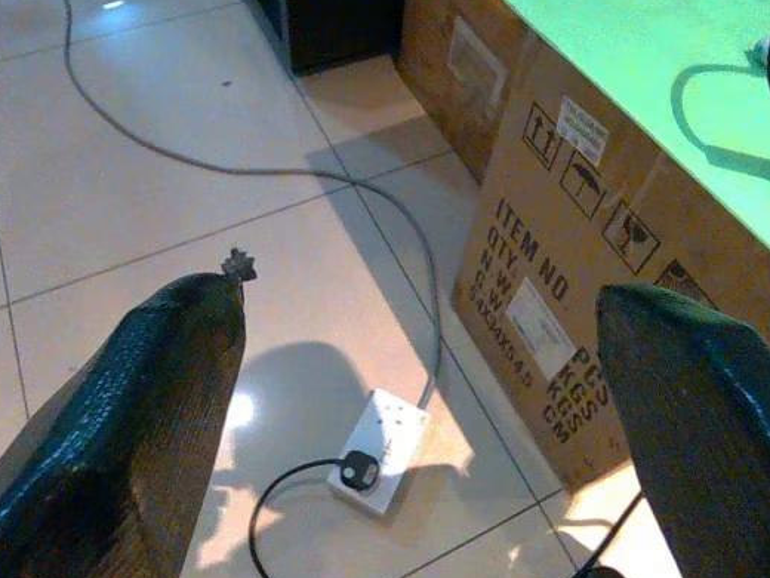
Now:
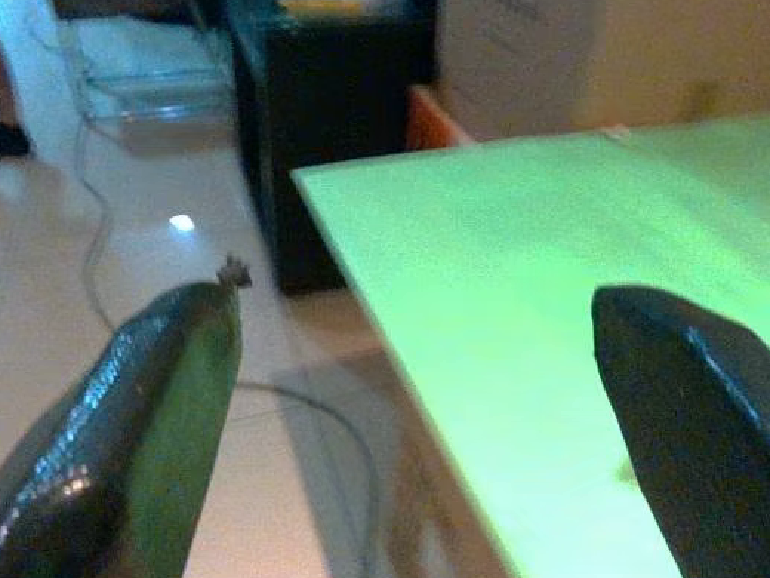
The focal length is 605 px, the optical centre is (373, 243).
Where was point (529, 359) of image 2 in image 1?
[766, 114]
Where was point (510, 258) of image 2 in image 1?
[698, 4]
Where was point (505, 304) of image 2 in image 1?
[717, 56]
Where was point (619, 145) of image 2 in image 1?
out of view
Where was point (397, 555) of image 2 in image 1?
[471, 312]
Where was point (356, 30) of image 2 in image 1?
out of view
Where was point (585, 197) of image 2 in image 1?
out of view
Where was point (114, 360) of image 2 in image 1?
on the gripper
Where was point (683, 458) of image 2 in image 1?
on the gripper
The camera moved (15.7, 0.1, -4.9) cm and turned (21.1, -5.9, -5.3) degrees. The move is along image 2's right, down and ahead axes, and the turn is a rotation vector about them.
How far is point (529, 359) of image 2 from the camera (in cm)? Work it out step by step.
Match in image 1: (766, 114)
Lens distortion: small
Corrected for the turn = (766, 114) rotated by (-21.1, 5.9, 5.3) degrees = (862, 381)
Disparity in x = 862 - 529 = 333 px
Pixels from centre = 862 - 373 = 489 px
Depth = (focal length × move right - pixels from centre × move ahead) / disparity = (605 × 15.7 - 489 × (-4.9)) / 333 = (9498.5 - (-2396.1)) / 333 = 11894.6 / 333 = 35.7 cm
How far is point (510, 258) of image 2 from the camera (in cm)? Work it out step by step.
Match in image 1: (698, 4)
Lens distortion: small
Corrected for the turn = (698, 4) rotated by (-21.1, 5.9, 5.3) degrees = (770, 264)
Disparity in x = 770 - 510 = 260 px
Pixels from centre = 770 - 373 = 397 px
Depth = (focal length × move right - pixels from centre × move ahead) / disparity = (605 × 15.7 - 397 × (-4.9)) / 260 = (9498.5 - (-1945.3)) / 260 = 11443.8 / 260 = 44.0 cm
